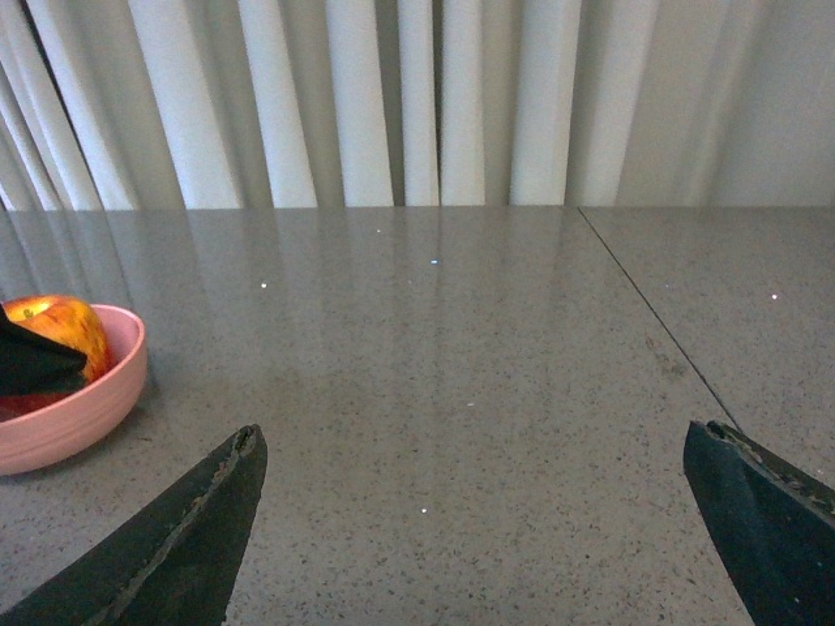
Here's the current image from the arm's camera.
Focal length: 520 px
Comparing distances from the fingertips to the apple and to the bowl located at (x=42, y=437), the shorter one belongs to the bowl.
